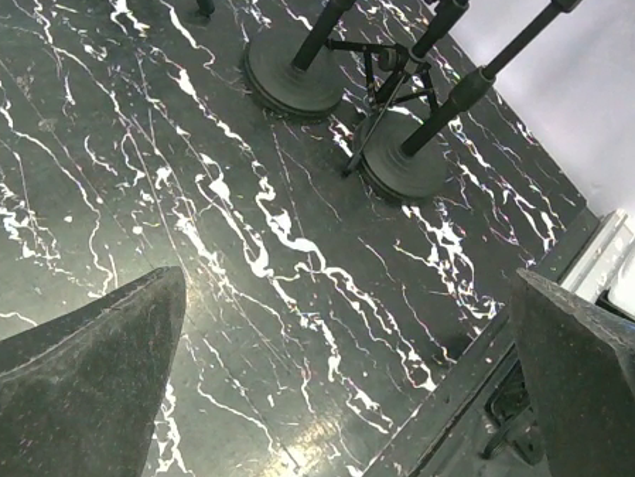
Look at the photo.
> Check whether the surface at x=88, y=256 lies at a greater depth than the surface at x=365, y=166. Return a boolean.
false
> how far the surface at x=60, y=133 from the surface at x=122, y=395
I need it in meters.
0.384
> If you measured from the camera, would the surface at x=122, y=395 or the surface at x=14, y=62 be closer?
surface at x=122, y=395
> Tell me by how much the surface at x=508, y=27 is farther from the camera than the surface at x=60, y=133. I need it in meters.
0.245
